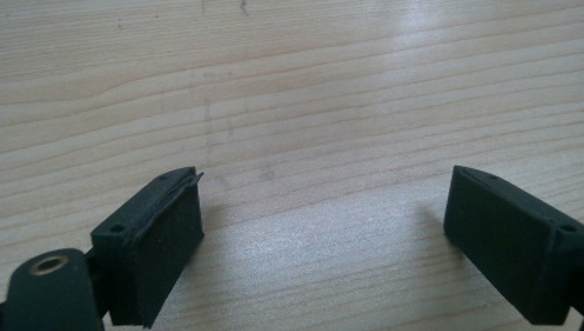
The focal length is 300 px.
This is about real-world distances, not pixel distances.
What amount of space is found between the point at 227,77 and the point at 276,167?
0.05 m

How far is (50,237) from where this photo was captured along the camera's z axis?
0.342ft

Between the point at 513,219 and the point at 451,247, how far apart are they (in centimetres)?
3.8

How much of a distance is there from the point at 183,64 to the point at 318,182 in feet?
0.28

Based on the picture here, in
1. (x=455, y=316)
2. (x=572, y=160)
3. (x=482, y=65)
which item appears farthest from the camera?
(x=482, y=65)

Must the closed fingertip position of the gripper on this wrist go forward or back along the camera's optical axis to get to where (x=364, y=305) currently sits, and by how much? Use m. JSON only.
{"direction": "back", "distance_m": 0.018}

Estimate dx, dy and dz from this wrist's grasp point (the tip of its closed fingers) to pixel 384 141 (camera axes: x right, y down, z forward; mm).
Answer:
(27, -16, 8)

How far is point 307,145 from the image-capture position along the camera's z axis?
120 mm

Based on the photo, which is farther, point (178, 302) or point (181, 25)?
point (181, 25)

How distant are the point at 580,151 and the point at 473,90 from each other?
4.6 cm

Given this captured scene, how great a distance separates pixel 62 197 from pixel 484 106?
17.4cm

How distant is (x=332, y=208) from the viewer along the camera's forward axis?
4.28 inches

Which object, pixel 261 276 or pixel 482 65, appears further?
pixel 482 65

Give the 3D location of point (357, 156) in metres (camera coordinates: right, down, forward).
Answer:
(0.026, -0.003, 0.118)

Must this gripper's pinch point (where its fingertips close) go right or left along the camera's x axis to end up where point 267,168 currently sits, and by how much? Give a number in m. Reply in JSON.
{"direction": "left", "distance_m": 0.020}

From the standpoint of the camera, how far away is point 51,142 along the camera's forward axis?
12.1 cm

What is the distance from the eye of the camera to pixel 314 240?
0.340ft

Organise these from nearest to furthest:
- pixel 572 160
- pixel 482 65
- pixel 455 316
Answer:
1. pixel 455 316
2. pixel 572 160
3. pixel 482 65

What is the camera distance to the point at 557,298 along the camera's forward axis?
62mm

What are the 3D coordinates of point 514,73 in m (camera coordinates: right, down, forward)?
(0.102, -0.042, 0.135)

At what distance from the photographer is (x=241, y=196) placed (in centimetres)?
11.1

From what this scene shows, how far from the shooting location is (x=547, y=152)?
0.386 feet

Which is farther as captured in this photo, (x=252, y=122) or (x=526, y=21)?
(x=526, y=21)

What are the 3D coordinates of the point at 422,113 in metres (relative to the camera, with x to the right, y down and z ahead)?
(0.056, -0.022, 0.126)

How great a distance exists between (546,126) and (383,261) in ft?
0.30

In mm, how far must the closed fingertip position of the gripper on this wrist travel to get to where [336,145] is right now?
18

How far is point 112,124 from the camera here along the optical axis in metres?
0.12
